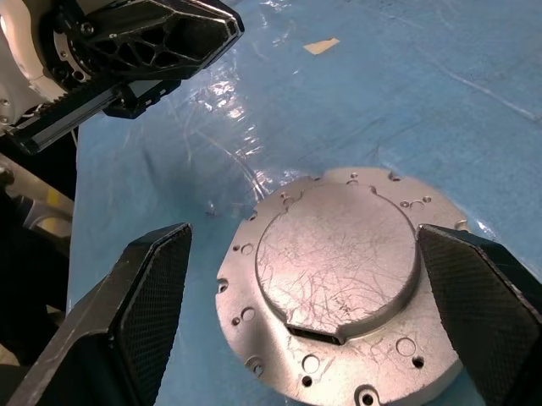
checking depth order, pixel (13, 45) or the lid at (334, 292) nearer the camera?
lid at (334, 292)
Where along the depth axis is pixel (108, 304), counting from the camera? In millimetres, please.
60
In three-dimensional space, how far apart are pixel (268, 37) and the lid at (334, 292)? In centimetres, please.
31
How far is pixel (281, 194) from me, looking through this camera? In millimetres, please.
145
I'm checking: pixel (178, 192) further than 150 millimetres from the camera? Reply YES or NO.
YES
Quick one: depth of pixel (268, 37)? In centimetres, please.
34
